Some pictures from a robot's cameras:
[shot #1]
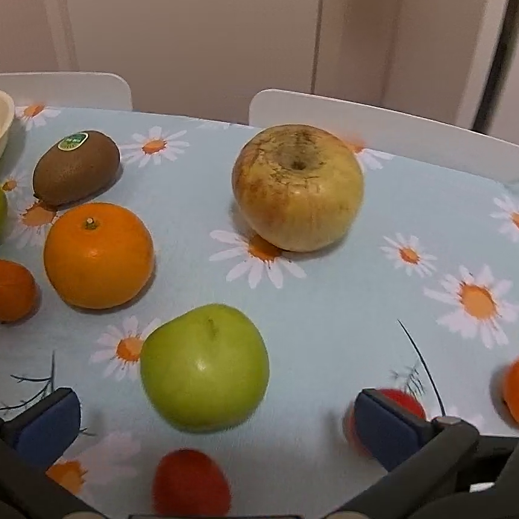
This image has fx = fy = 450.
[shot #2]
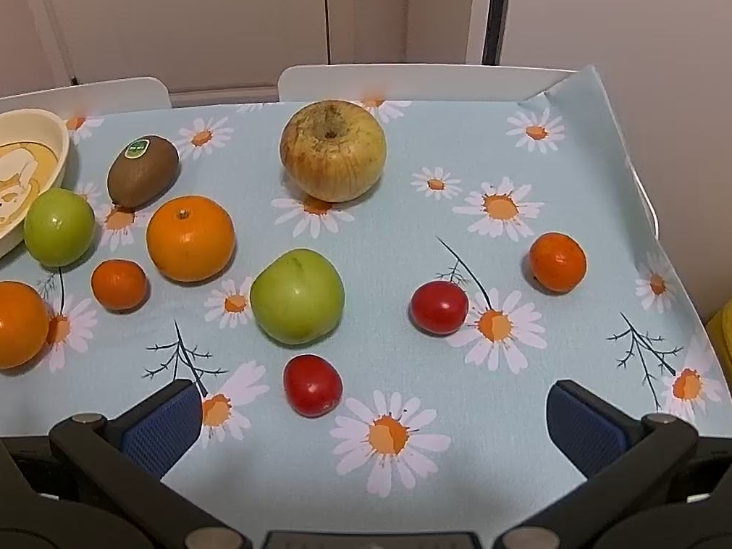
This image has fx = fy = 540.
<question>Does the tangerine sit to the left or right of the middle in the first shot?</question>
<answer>left</answer>
